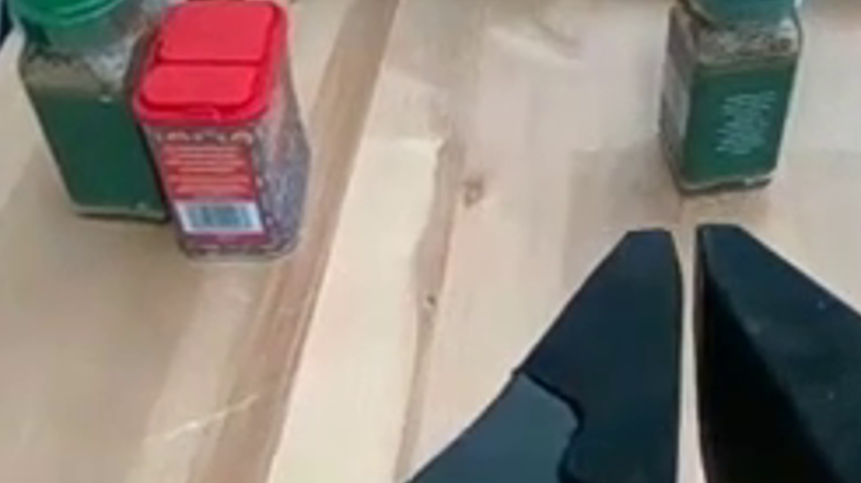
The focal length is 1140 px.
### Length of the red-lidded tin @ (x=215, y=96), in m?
0.099 m

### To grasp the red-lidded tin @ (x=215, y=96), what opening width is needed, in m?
0.056 m

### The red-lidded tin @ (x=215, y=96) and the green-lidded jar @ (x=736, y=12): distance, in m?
0.189 m

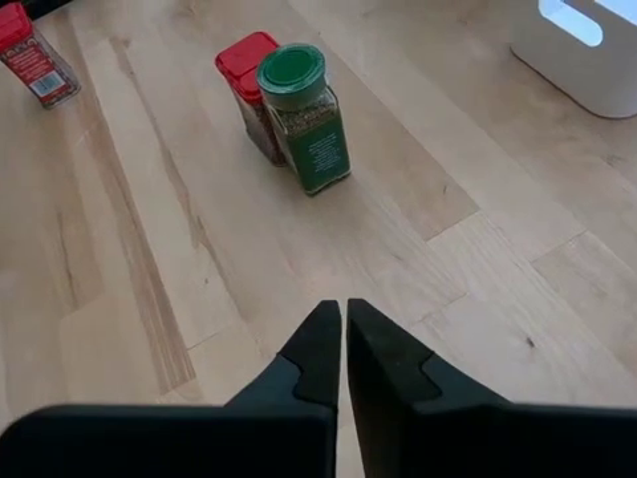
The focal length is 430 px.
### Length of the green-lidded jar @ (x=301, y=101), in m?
0.106 m

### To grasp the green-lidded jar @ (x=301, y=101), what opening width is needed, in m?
0.045 m

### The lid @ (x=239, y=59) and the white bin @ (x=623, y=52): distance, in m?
0.259 m

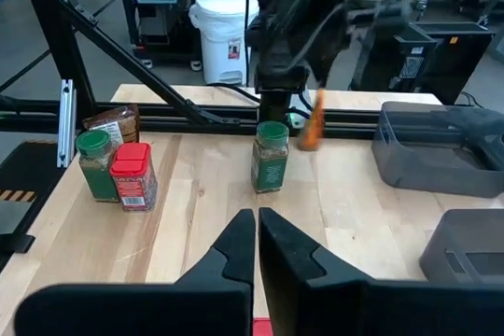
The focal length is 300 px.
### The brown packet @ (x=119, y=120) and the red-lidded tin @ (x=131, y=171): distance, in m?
0.089 m

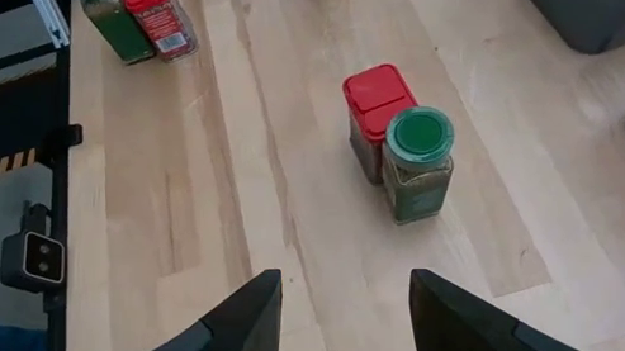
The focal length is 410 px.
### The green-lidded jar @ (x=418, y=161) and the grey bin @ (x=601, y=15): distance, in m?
0.255 m

